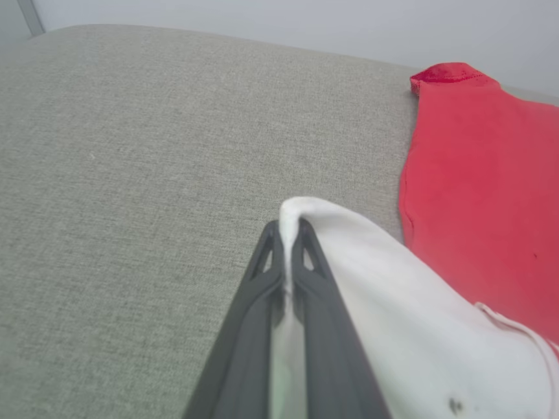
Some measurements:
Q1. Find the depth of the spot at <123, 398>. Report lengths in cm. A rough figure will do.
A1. 13

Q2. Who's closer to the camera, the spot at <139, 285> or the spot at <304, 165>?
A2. spot at <139, 285>

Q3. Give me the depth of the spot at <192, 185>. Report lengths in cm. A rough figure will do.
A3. 20

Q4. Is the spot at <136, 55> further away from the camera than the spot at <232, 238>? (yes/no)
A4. yes

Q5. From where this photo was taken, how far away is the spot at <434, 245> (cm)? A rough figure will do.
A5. 17

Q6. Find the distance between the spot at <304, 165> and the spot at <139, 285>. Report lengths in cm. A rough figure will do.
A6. 12

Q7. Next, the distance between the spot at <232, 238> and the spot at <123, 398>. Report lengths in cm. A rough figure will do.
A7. 8

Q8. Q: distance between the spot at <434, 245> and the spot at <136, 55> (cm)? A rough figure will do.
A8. 32

